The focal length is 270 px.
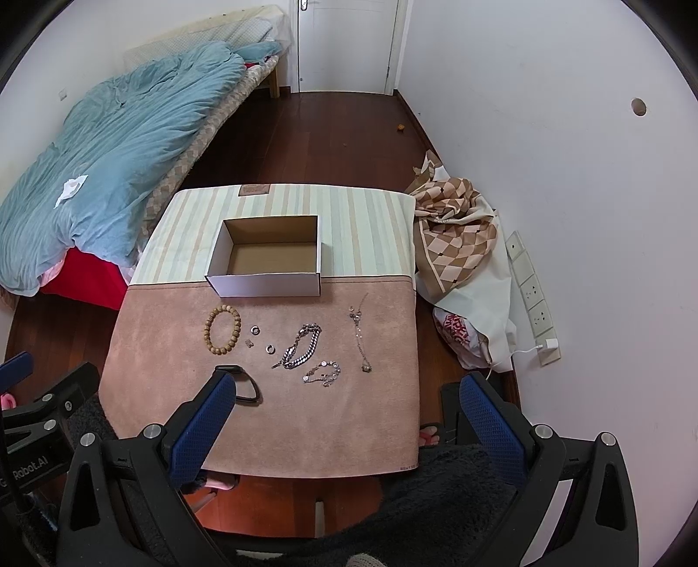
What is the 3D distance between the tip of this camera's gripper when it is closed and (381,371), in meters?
0.281

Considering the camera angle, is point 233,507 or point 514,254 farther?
point 514,254

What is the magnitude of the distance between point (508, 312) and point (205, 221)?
3.086 feet

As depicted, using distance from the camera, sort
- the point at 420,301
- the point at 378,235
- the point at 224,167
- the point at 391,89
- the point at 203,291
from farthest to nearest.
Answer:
1. the point at 391,89
2. the point at 224,167
3. the point at 420,301
4. the point at 378,235
5. the point at 203,291

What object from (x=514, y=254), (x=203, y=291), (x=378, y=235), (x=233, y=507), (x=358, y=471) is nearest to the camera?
(x=358, y=471)

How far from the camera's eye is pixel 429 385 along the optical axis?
815 millimetres

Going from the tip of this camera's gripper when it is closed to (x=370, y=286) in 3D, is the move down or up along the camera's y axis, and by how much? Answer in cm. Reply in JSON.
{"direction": "up", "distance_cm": 5.4}

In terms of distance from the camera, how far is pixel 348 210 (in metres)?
0.548

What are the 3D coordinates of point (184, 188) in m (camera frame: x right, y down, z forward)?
(-0.902, -0.601, 1.210)

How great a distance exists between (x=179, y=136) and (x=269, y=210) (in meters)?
0.454

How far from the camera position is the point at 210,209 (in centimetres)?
53.5

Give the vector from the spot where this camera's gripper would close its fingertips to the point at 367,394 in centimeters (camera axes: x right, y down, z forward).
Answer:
(2.9, 10.7, 24.8)

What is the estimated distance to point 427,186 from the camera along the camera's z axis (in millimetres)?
907

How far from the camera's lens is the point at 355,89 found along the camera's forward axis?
193.0cm

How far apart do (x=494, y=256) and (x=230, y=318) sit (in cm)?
80.8

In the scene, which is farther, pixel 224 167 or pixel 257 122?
pixel 257 122

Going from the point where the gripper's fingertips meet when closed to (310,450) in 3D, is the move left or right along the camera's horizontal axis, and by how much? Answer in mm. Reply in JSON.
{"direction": "left", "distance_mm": 53}

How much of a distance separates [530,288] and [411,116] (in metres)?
1.644

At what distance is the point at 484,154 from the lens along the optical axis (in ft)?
2.871

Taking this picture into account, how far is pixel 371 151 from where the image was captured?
1431mm

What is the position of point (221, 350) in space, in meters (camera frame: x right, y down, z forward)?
(-0.197, 0.084, 0.386)

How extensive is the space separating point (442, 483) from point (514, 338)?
0.621m

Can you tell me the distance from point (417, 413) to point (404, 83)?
7.882 ft

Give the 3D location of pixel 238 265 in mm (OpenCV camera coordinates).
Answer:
(-200, -58, 467)

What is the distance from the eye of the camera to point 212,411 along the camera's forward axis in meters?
0.085

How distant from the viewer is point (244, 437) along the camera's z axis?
331 millimetres

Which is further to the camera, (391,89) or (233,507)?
(391,89)
